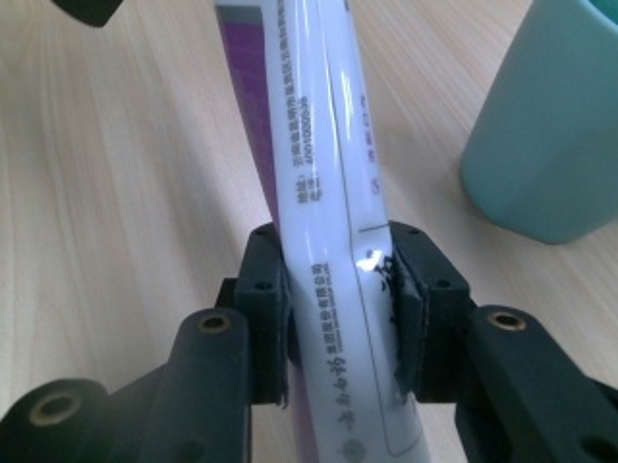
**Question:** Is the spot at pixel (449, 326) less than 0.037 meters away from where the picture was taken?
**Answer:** no

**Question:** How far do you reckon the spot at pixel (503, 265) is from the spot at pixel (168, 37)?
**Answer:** roughly 0.228 meters

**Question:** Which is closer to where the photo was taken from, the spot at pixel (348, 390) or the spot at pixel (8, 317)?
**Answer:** the spot at pixel (348, 390)

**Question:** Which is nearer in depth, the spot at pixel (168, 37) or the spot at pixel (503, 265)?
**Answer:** the spot at pixel (503, 265)

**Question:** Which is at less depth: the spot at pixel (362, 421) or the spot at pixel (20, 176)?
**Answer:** the spot at pixel (362, 421)

